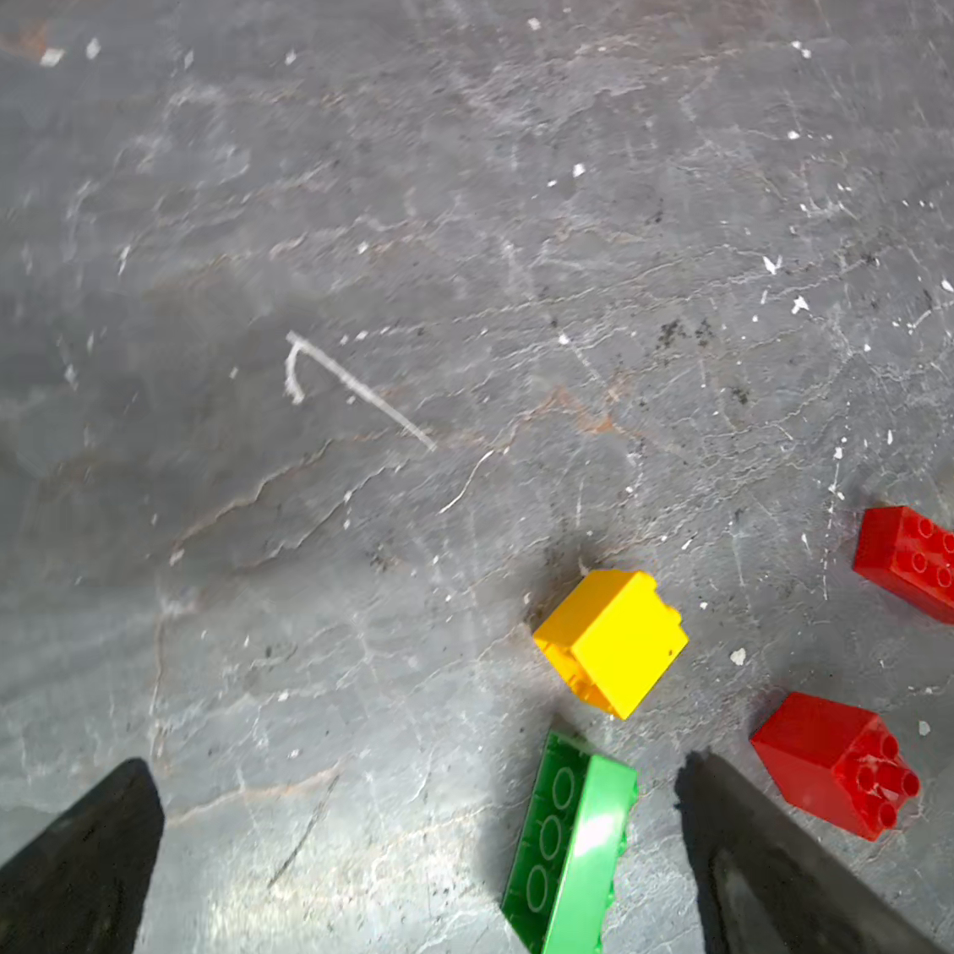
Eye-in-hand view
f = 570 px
What's the camera's distance to the wider red studded brick at [917, 559]? I need it in centimeters. Round it. Just the number.
=> 26
Tell me how much farther the gripper must advance to line up with the long green lego brick at [573, 842]. I need it in centimeters. Round it. Just the number.
=> 5
What horizontal-and-vertical displacement aligns the gripper with the long green lego brick at [573, 842]? I need it in centimeters. Round it. Just the number. Use signs: + is right and down.
=> +5, +10
In order to align with the wider red studded brick at [917, 559], should the arm translate left or right?
=> right
